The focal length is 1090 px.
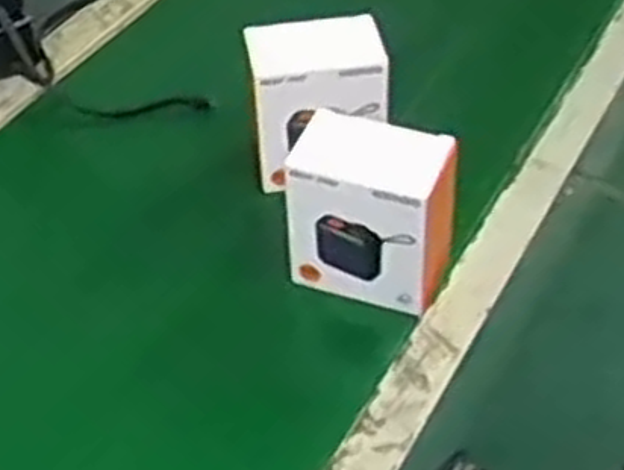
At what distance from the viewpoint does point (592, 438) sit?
68.7cm

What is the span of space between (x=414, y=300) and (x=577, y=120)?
0.771ft

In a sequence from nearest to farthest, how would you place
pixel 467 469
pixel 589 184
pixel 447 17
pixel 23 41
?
pixel 467 469
pixel 589 184
pixel 23 41
pixel 447 17

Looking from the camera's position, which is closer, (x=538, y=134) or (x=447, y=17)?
(x=538, y=134)

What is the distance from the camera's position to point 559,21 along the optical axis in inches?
54.33

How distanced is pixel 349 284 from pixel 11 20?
37.3cm

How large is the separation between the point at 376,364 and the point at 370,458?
5.19 inches

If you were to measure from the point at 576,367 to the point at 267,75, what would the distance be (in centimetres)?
29.4

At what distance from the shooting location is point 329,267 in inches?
29.38

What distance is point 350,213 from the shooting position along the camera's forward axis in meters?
0.709

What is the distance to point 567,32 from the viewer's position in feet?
4.577

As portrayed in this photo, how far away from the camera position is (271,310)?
0.785 metres

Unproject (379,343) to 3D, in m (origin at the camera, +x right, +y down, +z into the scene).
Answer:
(0.048, 0.077, 0.774)

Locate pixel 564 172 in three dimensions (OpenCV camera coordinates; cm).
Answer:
(19.4, -4.8, 82.9)

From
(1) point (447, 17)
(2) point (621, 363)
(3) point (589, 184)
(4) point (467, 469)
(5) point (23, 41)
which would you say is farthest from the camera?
(1) point (447, 17)

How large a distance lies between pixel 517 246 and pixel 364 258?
12.3 cm

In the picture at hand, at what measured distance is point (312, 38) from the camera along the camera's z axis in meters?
0.788

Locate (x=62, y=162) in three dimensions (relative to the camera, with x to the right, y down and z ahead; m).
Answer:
(-0.208, -0.060, 0.924)

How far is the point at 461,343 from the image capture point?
2.353 feet

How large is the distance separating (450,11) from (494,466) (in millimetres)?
881

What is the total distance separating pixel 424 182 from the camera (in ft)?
2.239

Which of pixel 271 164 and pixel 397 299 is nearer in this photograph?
pixel 397 299

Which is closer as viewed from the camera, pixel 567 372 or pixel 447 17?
pixel 567 372
